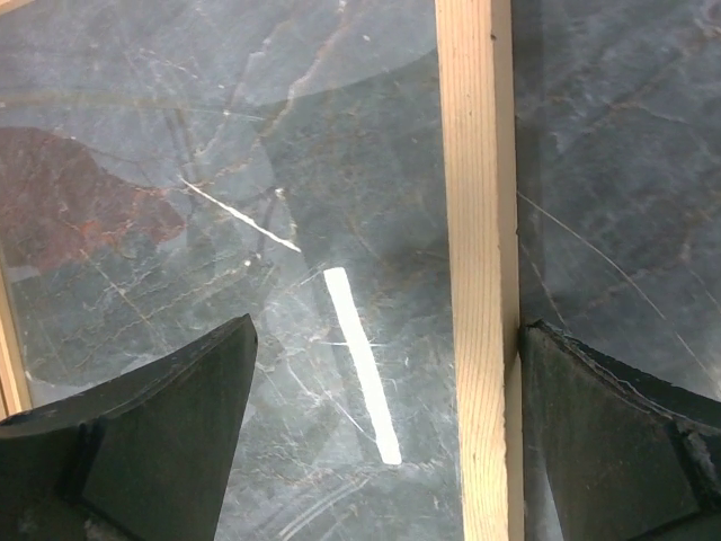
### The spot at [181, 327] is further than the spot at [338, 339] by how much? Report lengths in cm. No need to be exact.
5

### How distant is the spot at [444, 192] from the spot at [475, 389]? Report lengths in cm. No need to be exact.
6

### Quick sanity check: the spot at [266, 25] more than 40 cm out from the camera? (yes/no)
no

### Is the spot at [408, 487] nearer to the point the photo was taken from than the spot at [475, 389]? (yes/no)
no

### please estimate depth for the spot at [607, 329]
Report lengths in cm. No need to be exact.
14

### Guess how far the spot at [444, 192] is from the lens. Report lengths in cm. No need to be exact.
16

